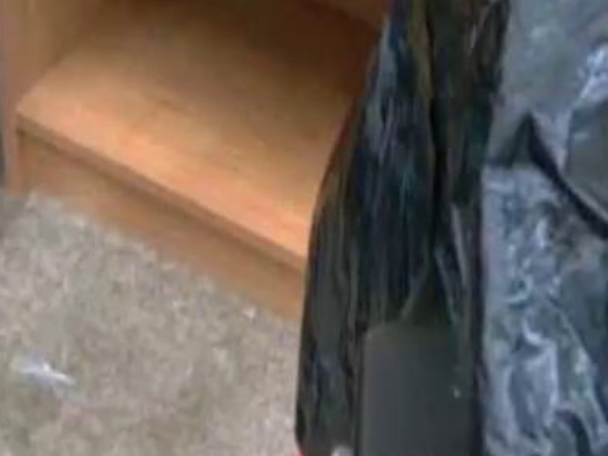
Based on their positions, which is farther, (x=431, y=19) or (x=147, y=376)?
(x=147, y=376)

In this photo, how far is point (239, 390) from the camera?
2.044ft

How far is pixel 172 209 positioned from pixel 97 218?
80 mm

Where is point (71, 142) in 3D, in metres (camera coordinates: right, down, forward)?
(-0.186, -0.051, 0.658)

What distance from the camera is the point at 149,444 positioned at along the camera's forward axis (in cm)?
58.2

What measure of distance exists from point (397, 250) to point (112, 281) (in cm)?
55.7

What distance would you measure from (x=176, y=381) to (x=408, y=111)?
507mm

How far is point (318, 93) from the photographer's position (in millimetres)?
753

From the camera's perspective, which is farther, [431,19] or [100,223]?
[100,223]

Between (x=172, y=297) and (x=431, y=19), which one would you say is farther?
(x=172, y=297)

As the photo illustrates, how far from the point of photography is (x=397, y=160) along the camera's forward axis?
5.53 inches

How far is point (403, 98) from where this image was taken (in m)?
0.141

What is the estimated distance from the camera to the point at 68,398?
1.948 feet

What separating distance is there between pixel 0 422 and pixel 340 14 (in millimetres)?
460

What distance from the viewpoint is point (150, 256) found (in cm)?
68.7

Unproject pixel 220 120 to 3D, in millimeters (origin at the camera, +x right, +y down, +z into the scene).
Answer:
(-72, -70, 700)

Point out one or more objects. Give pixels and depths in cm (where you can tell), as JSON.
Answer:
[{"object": "bag", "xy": [570, 138]}, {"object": "wooden nightstand", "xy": [179, 59], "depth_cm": 74.0}]

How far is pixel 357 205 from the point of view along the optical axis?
0.519 ft
